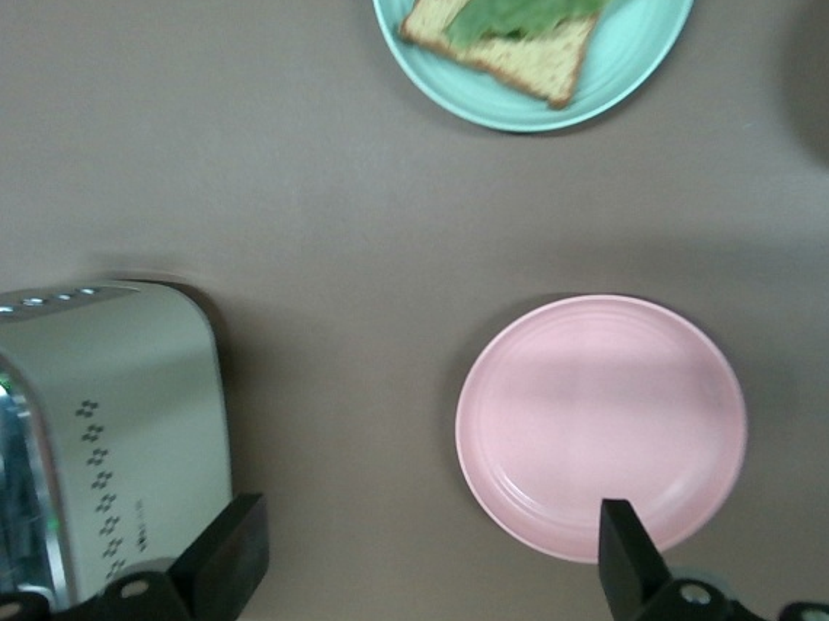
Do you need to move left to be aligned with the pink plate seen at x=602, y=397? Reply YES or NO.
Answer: NO
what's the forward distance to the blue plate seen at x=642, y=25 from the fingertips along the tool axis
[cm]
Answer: about 21.2 cm
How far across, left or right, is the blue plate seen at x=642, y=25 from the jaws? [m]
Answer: right by 0.119 m
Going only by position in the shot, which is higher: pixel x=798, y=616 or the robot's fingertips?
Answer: the robot's fingertips
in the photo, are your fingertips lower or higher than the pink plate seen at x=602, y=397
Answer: lower
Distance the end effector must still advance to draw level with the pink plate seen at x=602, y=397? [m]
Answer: about 0.244 m
